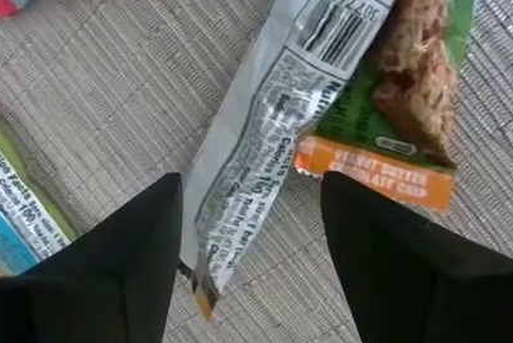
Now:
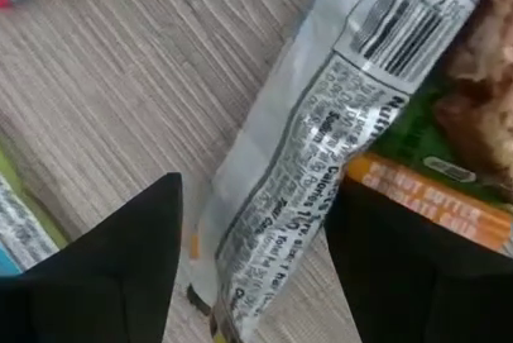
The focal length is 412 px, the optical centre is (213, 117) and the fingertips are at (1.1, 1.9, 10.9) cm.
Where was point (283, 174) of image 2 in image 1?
[248, 147]
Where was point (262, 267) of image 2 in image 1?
[232, 226]
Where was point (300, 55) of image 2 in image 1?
[260, 51]
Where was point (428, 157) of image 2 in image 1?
[378, 138]
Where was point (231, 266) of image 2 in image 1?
[207, 226]
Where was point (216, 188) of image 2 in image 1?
[195, 166]
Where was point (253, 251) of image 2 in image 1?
[224, 211]
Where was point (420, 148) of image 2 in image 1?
[370, 131]
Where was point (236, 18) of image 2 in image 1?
[211, 22]
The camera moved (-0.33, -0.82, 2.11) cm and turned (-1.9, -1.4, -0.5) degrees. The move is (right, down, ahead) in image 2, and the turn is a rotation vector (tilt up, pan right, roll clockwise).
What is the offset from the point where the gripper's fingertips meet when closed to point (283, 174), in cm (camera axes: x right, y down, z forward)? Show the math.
Same point in image 1: (248, 147)
Lens distortion: small
With the camera's turn undone = (248, 147) rotated by (1.9, 1.4, 0.5) degrees = (258, 134)
Parallax in y = 134 - 174 = -40 px
Pixels from centre = 134 - 117 = 17 px
Depth = (focal length × move down - pixels from centre × move ahead) / parallax = (412 × (-0.82) - 17 × 2.11) / (-40) = (-337.84 - 35.87) / (-40) = -373.71 / (-40) = 9.3 cm
Right of the camera = (x - centre x) × depth / focal length = (283 - 213) × 9.3 / 412 = 1.6 cm
Down from the camera = (y - centre y) × depth / focal length = (174 - 117) × 9.3 / 412 = 1.3 cm
Offset = (right, down, depth) - fingertips = (1.6, 1.3, 9.3) - (1.1, 1.9, 10.9) = (0.5, -0.6, -1.6) cm
Between the fingers? maybe
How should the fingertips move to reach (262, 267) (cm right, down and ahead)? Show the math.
Same point in image 1: (232, 226)
Lens distortion: small
With the camera's turn undone = (232, 226) rotated by (1.9, 1.4, 0.5) degrees = (241, 212)
Parallax in y = 212 - 267 = -55 px
Pixels from centre = 212 - 117 = 95 px
Depth = (focal length × move down - pixels from centre × move ahead) / parallax = (412 × (-0.82) - 95 × 2.11) / (-55) = (-337.84 - 200.45) / (-55) = -538.29 / (-55) = 9.8 cm
Right of the camera = (x - centre x) × depth / focal length = (262 - 213) × 9.8 / 412 = 1.2 cm
Down from the camera = (y - centre y) × depth / focal length = (267 - 117) × 9.8 / 412 = 3.6 cm
Offset = (right, down, depth) - fingertips = (1.2, 3.6, 9.8) - (1.1, 1.9, 10.9) = (0.1, 1.7, -1.1) cm
Between the fingers? maybe
